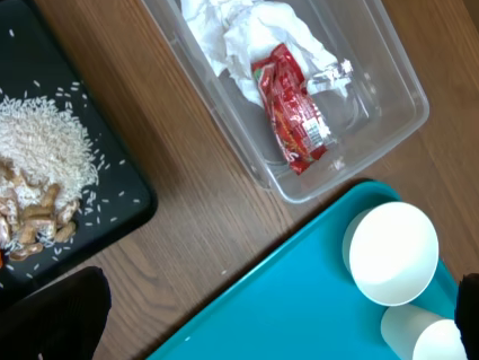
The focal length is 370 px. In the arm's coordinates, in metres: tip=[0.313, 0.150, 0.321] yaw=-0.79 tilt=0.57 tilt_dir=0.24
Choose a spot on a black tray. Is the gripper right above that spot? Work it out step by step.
Black tray: pixel (16, 59)
Where the gripper would land: (189, 194)
Offset right in the picture ≈ -0.170 m
Offset up in the picture ≈ 0.136 m
Picture right, in the arm's axes = (cos(yaw), sin(yaw)) = (cos(-0.79), sin(-0.79)) = (0.704, -0.710)
Picture up, in the arm's axes = (-sin(yaw), cos(yaw)) = (0.710, 0.704)
Move = offset right · picture right + offset up · picture up = -0.170 · (0.704, -0.710) + 0.136 · (0.710, 0.704) = (-0.023, 0.216) m
Goal = tip + move = (0.313, 0.150) + (-0.023, 0.216) = (0.290, 0.366) m
Length of the move = √((-0.023)² + 0.216²) = 0.217 m
Lined up (within 0.02 m)? 0.217 ≥ 0.02, so no
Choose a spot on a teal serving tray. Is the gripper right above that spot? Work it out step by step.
Teal serving tray: pixel (294, 313)
Where the gripper would land: (189, 194)
Offset right in the picture ≈ 0.124 m
Offset up in the picture ≈ -0.144 m
Picture right, in the arm's axes = (cos(yaw), sin(yaw)) = (cos(-0.79), sin(-0.79)) = (0.704, -0.710)
Picture up, in the arm's axes = (-sin(yaw), cos(yaw)) = (0.710, 0.704)
Move = offset right · picture right + offset up · picture up = 0.124 · (0.704, -0.710) + (-0.144) · (0.710, 0.704) = (-0.015, -0.189) m
Goal = tip + move = (0.313, 0.150) + (-0.015, -0.189) = (0.298, -0.039) m
Length of the move = √((-0.015)² + (-0.189)²) = 0.190 m
Lined up (within 0.02 m)? 0.190 ≥ 0.02, so no
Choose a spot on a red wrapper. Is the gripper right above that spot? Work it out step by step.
Red wrapper: pixel (301, 130)
Where the gripper would land: (189, 194)
Offset right in the picture ≈ 0.118 m
Offset up in the picture ≈ 0.073 m
Picture right, in the arm's axes = (cos(yaw), sin(yaw)) = (cos(-0.79), sin(-0.79)) = (0.704, -0.710)
Picture up, in the arm's axes = (-sin(yaw), cos(yaw)) = (0.710, 0.704)
Move = offset right · picture right + offset up · picture up = 0.118 · (0.704, -0.710) + 0.073 · (0.710, 0.704) = (0.135, -0.032) m
Goal = tip + move = (0.313, 0.150) + (0.135, -0.032) = (0.448, 0.118) m
Length of the move = √(0.135² + (-0.032)²) = 0.139 m
Lined up (within 0.02 m)? 0.139 ≥ 0.02, so no
